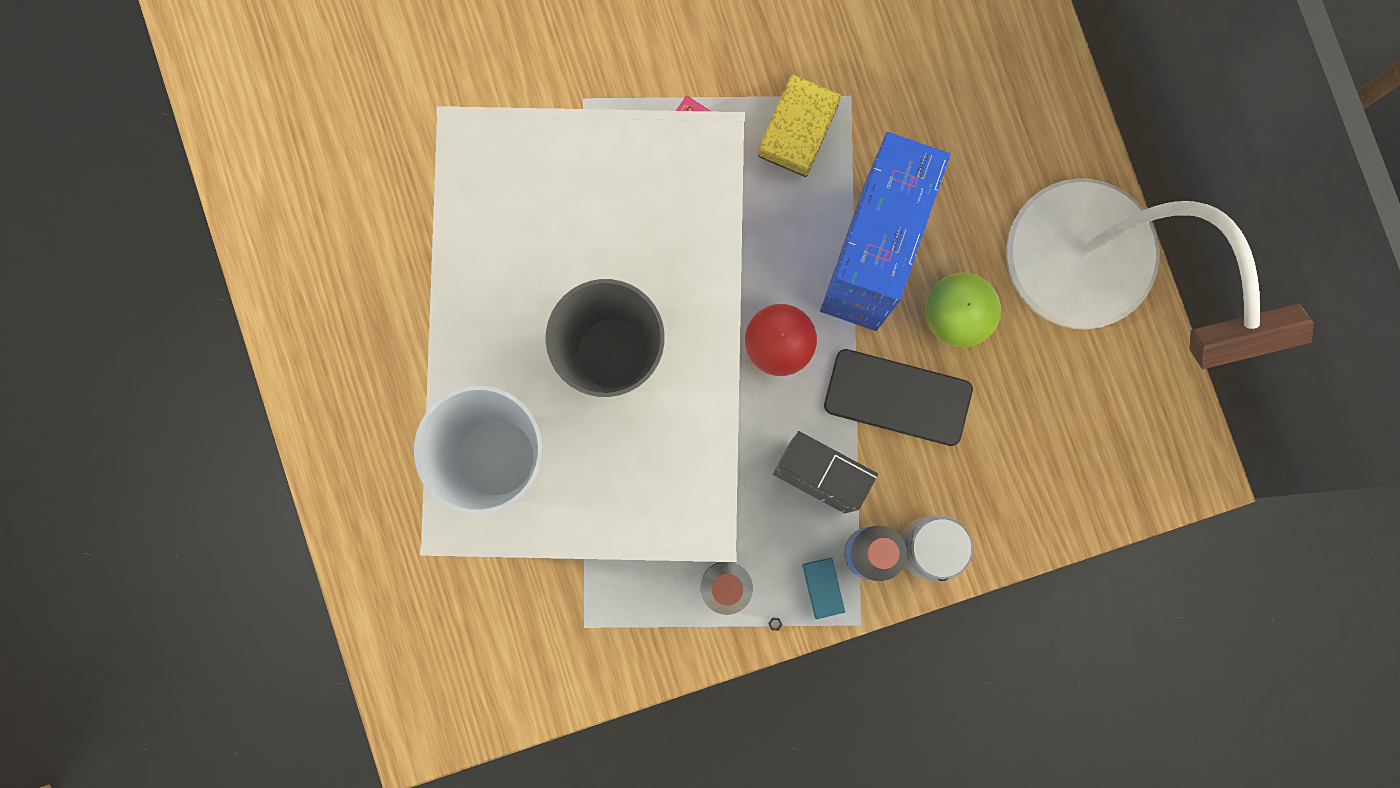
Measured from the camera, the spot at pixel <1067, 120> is 1.74 metres away.
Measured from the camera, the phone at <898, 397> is 1.71 metres away.
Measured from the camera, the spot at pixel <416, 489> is 1.71 metres away.
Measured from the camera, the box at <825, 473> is 1.54 metres away.
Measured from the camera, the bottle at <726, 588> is 1.54 metres away.
